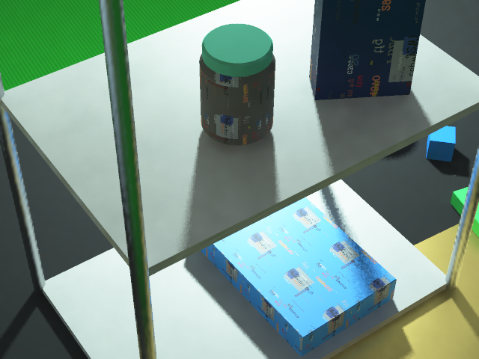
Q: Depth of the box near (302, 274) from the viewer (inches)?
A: 43.1 in.
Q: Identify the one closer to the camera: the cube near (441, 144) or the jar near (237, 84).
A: The jar.
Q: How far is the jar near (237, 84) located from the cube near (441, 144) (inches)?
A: 21.5 in.
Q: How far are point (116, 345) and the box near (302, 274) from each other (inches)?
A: 9.0 in.
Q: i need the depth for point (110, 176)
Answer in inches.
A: 33.2 in.
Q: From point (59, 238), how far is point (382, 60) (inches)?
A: 20.1 in.
